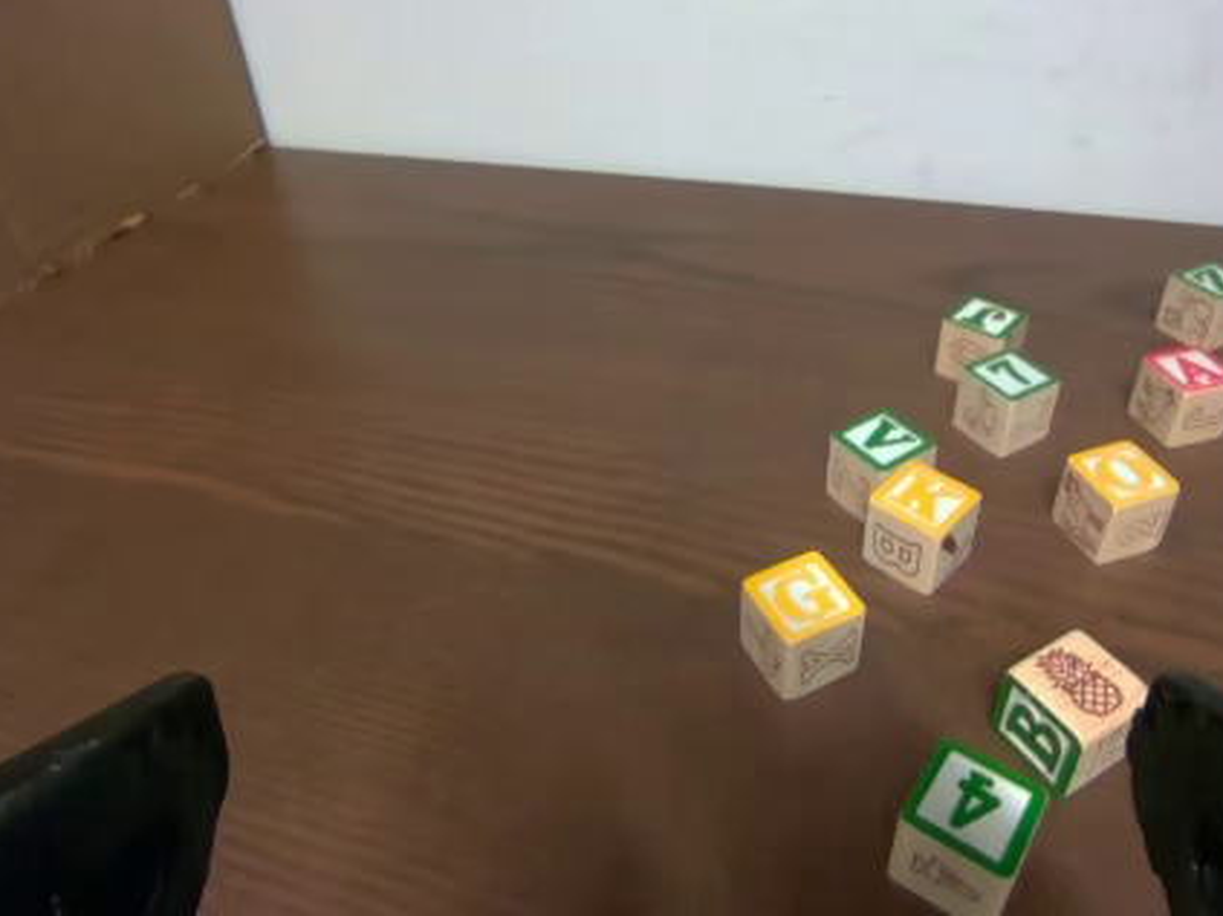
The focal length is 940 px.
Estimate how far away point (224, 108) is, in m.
0.677
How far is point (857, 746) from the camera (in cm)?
29.1
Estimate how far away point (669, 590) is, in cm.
34.5
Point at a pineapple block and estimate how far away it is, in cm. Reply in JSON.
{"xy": [1071, 700], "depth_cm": 26.6}
